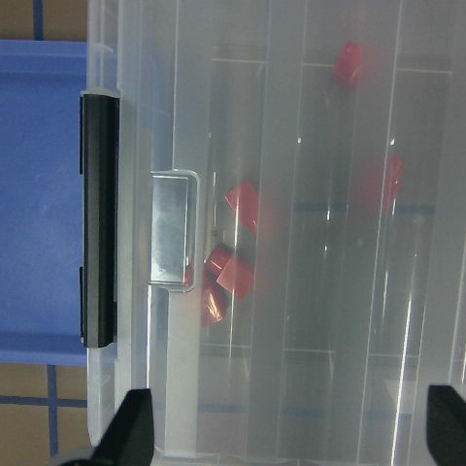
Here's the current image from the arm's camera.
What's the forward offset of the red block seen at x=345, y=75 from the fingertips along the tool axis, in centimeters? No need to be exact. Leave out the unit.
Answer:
14
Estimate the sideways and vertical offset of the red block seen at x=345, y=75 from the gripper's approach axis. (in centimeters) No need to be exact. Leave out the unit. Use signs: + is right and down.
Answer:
[4, -14]
